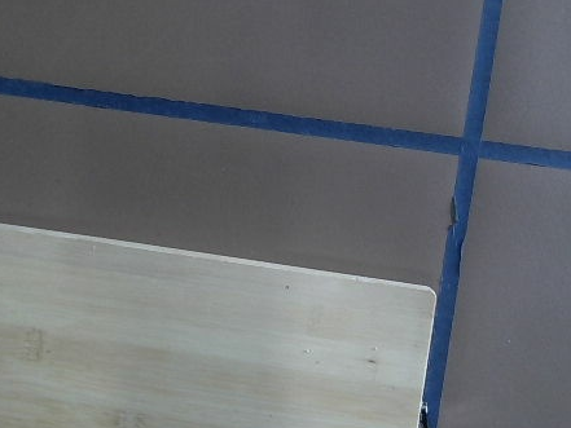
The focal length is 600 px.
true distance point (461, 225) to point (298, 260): 0.093 m.
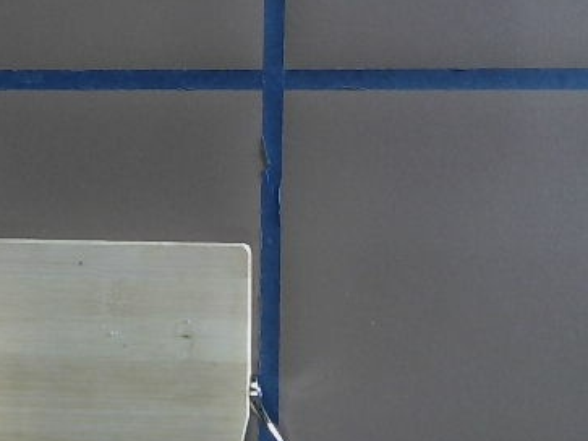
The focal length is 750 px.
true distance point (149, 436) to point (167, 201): 0.111 m.
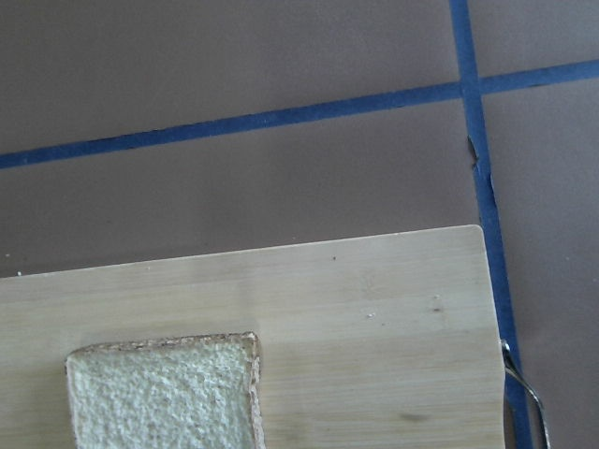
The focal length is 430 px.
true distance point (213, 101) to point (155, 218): 0.082 m.
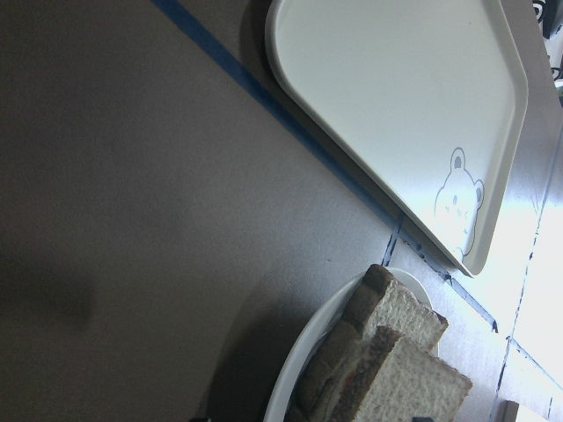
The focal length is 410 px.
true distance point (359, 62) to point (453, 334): 0.311 m.
